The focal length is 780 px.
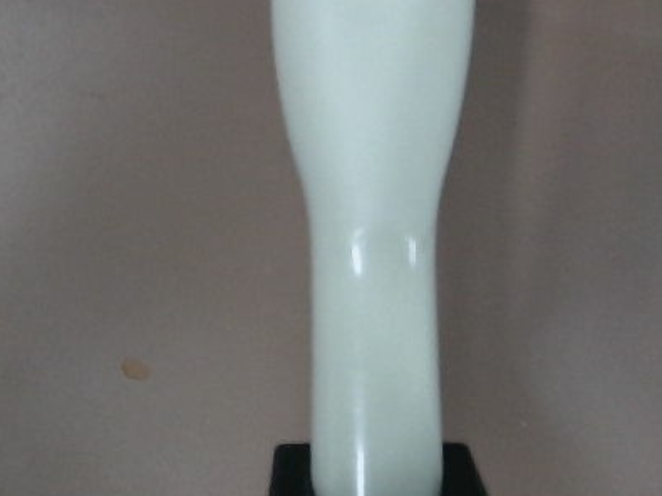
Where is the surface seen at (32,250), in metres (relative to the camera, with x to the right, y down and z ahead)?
(-0.109, 0.001, 0.284)

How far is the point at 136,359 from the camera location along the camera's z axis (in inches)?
11.54

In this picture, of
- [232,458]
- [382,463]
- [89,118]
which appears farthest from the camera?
[232,458]

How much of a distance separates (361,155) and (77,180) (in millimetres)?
166

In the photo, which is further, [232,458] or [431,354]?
[232,458]

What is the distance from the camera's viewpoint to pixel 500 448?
311mm

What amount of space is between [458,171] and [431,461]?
166 millimetres

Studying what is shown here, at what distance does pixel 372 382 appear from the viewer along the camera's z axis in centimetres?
14.4

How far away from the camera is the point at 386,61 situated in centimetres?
14.5

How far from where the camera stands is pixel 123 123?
0.281 metres

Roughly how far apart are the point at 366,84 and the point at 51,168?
173mm

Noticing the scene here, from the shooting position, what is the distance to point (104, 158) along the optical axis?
28.2cm

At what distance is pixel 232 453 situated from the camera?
0.989 ft

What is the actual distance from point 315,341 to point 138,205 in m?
0.155

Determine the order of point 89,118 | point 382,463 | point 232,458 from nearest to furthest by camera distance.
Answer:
1. point 382,463
2. point 89,118
3. point 232,458

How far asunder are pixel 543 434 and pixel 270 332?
11.6 cm

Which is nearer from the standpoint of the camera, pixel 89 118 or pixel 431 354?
pixel 431 354

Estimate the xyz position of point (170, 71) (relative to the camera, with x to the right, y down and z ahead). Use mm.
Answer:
(-59, -64, 280)

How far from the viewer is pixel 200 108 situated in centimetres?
28.3

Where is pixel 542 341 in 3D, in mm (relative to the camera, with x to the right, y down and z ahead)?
(82, 36, 307)

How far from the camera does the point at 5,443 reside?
29.3 centimetres

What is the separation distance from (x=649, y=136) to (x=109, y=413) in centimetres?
23.1

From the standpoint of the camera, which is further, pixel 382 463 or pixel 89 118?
pixel 89 118
